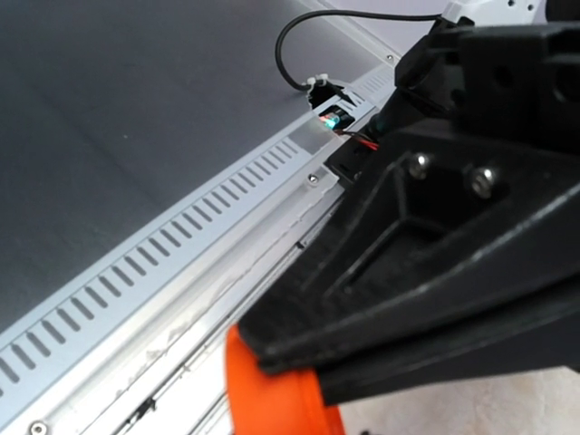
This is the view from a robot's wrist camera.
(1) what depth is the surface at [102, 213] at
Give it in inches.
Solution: 11.6 inches
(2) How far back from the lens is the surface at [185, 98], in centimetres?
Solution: 39.5 centimetres
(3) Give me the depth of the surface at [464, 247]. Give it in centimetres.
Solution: 8.1 centimetres
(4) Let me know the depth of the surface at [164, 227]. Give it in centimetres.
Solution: 30.7 centimetres
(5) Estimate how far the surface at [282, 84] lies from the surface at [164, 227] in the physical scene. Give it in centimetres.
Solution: 22.7 centimetres
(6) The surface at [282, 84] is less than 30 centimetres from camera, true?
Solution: No
